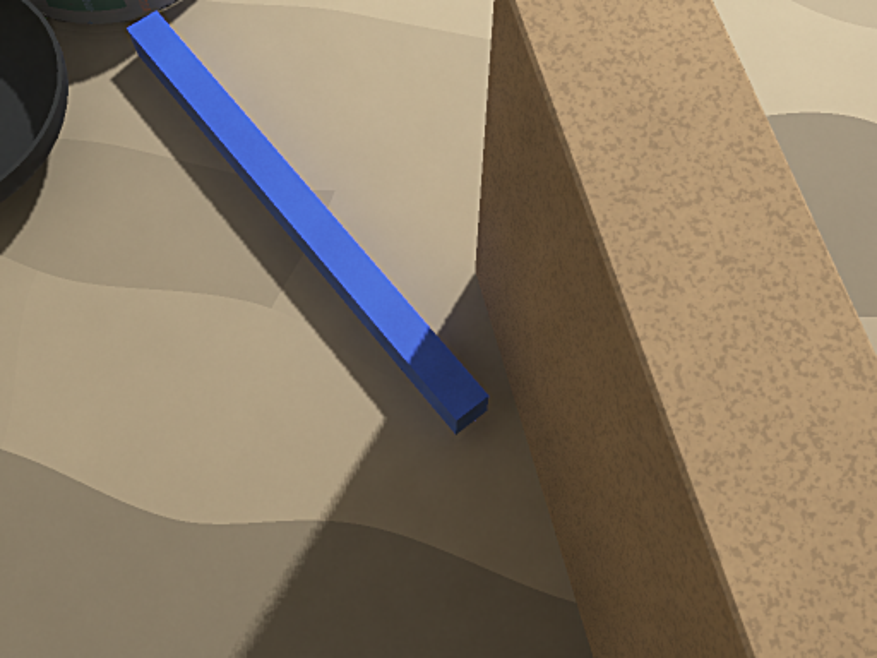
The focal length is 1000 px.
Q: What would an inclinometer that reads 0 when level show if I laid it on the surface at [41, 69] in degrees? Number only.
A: 39
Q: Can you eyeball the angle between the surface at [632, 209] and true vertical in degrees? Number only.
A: 90
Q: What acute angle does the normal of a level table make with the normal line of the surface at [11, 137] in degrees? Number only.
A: 0
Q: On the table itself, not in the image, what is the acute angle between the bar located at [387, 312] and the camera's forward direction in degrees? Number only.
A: 38
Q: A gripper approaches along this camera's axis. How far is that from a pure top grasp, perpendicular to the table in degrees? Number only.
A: 23
